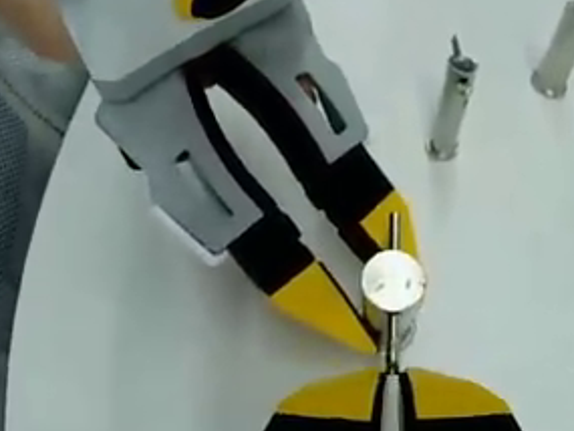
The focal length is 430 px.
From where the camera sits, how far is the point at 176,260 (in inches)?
8.17

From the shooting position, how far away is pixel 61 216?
9.04 inches

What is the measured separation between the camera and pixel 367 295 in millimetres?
121

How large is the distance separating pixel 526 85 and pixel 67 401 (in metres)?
0.32

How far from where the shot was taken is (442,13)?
27.2 centimetres

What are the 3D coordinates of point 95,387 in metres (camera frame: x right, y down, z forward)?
(-0.096, 0.083, 0.181)

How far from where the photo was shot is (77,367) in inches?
7.34

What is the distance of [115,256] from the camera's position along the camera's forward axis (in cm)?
21.3

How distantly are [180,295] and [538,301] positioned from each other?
0.17 meters

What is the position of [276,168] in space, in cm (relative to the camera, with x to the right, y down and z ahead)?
(-0.5, -2.5, 22.5)

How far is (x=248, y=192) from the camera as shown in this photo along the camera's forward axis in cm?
14.0

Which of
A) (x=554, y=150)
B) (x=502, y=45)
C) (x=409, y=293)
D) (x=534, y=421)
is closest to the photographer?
(x=409, y=293)

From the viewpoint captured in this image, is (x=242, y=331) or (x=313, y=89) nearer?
(x=313, y=89)

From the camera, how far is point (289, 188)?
0.715 ft

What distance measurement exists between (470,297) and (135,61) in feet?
0.53

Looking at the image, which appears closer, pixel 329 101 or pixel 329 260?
pixel 329 101

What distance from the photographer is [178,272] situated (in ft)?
0.67

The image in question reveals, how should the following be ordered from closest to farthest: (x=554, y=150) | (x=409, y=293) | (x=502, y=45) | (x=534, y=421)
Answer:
(x=409, y=293) < (x=534, y=421) < (x=554, y=150) < (x=502, y=45)

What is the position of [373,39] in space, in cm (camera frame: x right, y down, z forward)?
(5.6, -11.9, 26.5)

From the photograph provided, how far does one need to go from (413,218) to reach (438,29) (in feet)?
0.50

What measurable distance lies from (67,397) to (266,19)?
7.68 inches

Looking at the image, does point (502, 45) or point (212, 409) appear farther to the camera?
point (502, 45)
